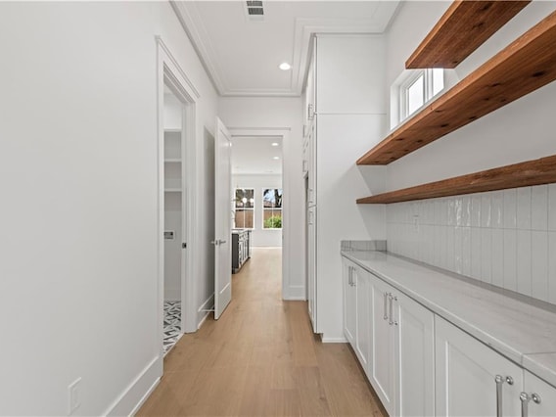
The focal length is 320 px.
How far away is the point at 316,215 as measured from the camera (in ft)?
9.98

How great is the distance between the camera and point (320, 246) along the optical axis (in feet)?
9.92

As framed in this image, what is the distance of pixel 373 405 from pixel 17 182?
7.12 feet

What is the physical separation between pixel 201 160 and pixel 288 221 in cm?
159

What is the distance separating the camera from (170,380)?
2350mm

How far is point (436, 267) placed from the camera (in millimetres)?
2092

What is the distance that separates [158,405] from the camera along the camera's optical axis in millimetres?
2035

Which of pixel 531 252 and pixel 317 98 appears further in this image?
pixel 317 98

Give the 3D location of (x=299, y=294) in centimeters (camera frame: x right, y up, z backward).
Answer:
(30, -123, -456)

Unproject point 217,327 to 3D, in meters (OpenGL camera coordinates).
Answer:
(-0.64, -1.28, -3.44)

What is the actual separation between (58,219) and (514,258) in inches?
78.2

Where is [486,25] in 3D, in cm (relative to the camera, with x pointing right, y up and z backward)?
(101, 88, -151)

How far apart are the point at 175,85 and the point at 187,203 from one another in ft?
3.70

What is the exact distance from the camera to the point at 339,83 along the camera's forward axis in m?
3.06

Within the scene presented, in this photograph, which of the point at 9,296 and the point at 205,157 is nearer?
the point at 9,296

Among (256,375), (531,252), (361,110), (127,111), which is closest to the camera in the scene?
(531,252)

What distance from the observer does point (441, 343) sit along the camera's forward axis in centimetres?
118

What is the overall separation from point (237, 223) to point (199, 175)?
9188mm

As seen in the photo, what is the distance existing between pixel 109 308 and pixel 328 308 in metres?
1.93

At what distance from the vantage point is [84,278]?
1499 mm

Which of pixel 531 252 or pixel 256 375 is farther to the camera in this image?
pixel 256 375

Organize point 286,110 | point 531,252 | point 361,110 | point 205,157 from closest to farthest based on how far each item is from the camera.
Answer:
point 531,252
point 361,110
point 205,157
point 286,110

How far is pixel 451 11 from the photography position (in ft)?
4.66
